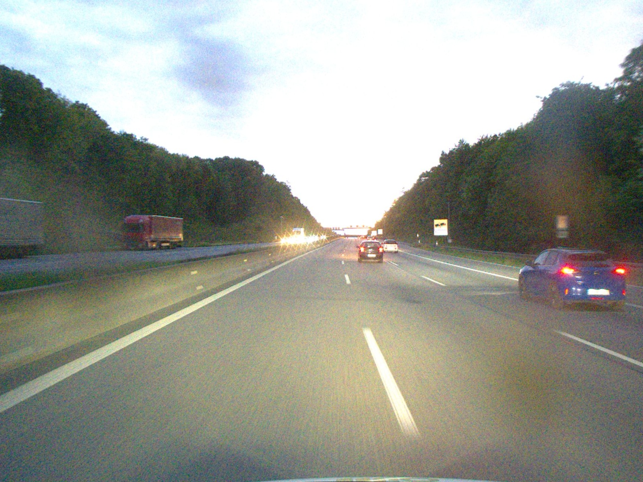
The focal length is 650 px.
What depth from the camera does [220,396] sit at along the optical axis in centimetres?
637

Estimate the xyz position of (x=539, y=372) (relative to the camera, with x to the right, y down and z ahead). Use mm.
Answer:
(2616, 1510, 7678)

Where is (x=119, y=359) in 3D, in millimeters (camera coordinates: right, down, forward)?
(-2501, 1407, 8204)

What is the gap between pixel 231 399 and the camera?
250 inches

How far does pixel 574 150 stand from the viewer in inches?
2658

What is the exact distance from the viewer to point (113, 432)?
522 centimetres

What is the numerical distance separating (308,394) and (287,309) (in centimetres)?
780

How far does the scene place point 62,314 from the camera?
9278 millimetres

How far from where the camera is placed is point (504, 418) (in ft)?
18.6

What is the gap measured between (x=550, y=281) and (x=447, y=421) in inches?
454

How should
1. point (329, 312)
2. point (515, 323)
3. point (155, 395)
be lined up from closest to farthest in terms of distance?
point (155, 395) → point (515, 323) → point (329, 312)

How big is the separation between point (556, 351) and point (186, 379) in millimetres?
5234

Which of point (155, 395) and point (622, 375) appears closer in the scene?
point (155, 395)

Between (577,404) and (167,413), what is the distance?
3808 mm

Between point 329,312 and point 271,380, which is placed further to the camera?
point 329,312

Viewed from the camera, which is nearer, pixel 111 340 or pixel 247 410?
pixel 247 410

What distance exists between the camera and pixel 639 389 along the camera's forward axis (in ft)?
22.5

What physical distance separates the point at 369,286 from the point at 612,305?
924 centimetres

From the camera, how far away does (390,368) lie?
7.74m

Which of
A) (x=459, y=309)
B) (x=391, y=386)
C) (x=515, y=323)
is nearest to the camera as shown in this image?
(x=391, y=386)

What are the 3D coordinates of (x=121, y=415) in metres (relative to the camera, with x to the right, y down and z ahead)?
(-1.72, 1.44, 5.71)

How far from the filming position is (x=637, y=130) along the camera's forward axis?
155 ft

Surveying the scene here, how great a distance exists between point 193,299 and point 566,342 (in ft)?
30.4
